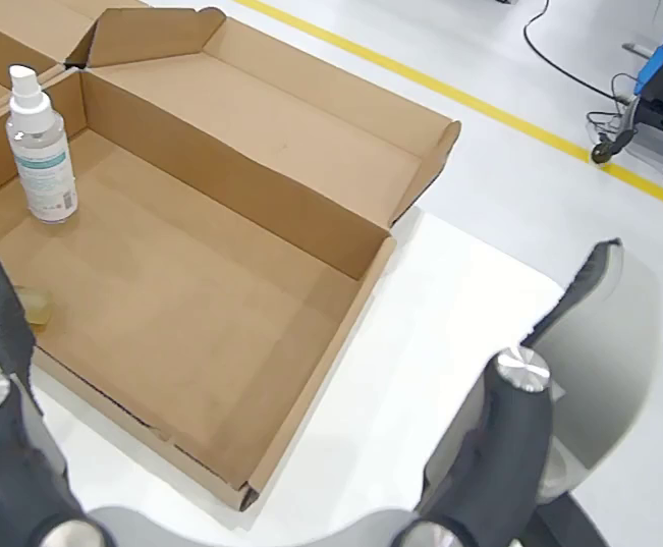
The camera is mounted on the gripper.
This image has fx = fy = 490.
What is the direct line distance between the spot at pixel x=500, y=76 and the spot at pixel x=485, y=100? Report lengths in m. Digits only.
0.21
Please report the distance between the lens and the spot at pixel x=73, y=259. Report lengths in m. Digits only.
0.37
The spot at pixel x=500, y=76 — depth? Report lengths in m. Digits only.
1.87
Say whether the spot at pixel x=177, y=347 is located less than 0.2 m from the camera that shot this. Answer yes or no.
no
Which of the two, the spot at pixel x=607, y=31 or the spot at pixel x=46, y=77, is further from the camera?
spot at pixel x=607, y=31
